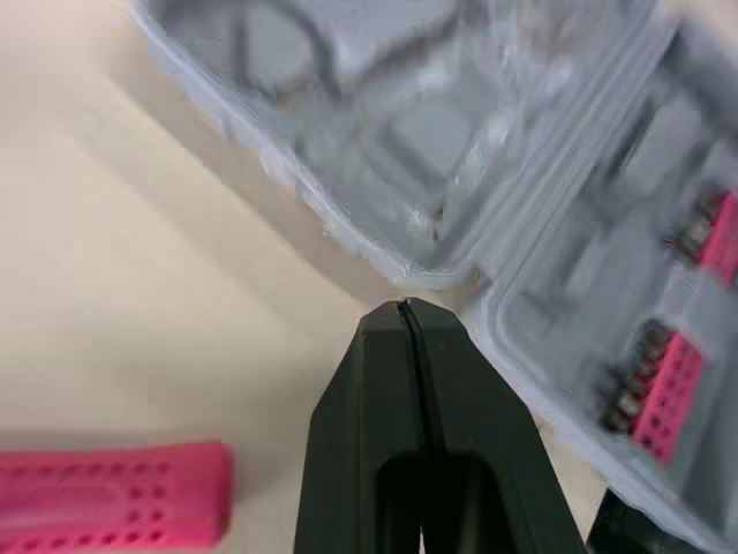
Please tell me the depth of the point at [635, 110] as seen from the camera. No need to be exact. 18 cm
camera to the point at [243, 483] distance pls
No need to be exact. 13 cm
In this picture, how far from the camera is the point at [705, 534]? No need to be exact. 14 cm
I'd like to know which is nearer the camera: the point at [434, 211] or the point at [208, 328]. the point at [208, 328]
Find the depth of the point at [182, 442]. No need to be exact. 12 cm
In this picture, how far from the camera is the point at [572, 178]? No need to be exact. 16 cm
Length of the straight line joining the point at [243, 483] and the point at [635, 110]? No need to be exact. 20 cm
